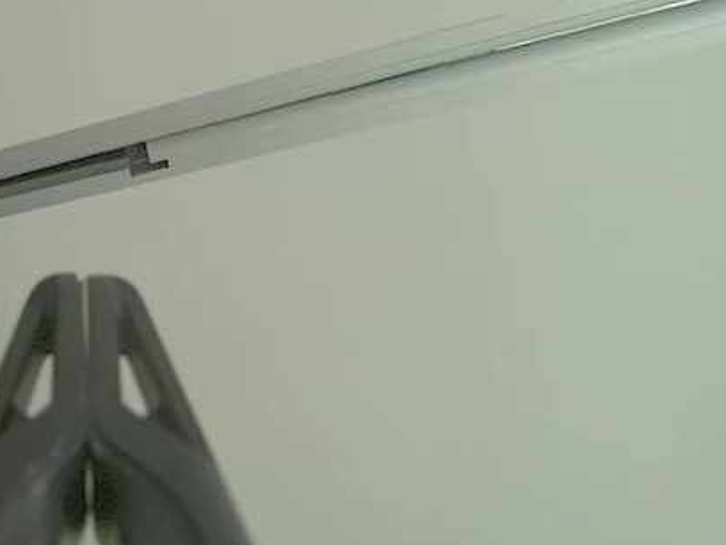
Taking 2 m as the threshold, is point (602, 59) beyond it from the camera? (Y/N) N
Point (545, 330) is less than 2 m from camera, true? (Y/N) Y
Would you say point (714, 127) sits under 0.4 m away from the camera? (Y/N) N
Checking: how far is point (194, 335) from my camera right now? 0.858 m
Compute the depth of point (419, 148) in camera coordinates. 0.820 m
